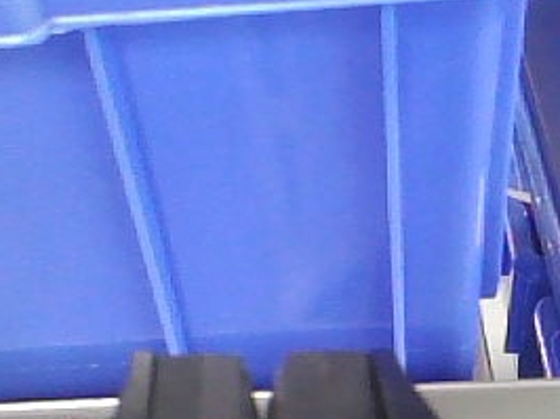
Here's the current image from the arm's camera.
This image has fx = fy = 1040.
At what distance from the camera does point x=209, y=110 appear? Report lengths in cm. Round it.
25cm

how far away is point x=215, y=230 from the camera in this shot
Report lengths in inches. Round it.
11in

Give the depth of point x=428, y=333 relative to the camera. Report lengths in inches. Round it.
12in

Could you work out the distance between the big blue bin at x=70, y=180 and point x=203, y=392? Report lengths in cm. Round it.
17cm

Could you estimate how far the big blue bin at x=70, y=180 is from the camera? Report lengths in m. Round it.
0.26m

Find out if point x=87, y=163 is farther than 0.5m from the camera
Nope

